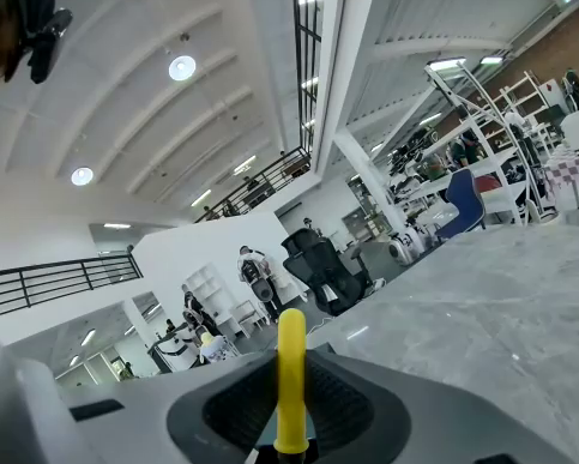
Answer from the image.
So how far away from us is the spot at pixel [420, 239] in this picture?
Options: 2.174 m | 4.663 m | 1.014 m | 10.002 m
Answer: 2.174 m
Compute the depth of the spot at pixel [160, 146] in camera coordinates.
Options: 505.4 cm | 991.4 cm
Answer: 505.4 cm
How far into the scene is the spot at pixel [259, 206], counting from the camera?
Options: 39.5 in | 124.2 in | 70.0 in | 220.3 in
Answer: 220.3 in
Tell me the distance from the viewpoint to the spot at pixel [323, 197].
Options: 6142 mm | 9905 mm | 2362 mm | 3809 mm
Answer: 6142 mm
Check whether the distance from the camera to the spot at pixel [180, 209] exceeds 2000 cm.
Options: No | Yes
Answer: No
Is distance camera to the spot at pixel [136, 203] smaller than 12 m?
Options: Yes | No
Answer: Yes
